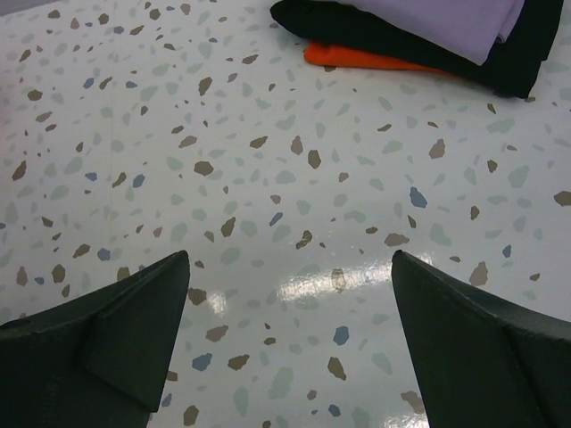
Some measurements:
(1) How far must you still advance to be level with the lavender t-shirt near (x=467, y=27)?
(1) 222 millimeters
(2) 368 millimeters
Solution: (1)
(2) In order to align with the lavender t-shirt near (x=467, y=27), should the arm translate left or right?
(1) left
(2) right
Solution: (2)
